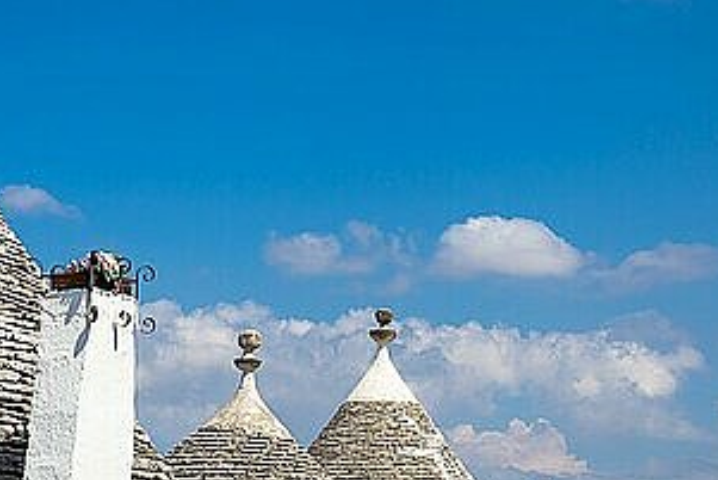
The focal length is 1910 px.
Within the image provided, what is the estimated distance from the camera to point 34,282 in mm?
15172

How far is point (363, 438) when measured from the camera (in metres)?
23.1

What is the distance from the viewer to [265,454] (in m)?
19.8

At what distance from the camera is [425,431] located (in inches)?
918

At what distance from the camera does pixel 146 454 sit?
15328 millimetres

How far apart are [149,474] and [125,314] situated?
2221 millimetres

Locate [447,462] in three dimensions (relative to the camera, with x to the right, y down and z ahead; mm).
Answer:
(1067, 2686, 23132)

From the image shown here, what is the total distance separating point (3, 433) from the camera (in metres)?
13.6

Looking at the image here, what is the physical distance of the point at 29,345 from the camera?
14454mm

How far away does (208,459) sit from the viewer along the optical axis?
19.8m

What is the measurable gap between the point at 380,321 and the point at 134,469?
9.24 m

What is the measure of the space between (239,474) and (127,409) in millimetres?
6257

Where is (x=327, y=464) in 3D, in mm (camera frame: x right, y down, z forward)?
(-374, 2700, 22949)

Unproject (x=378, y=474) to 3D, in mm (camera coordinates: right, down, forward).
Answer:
(225, 2771, 22613)

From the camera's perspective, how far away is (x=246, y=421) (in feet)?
66.3
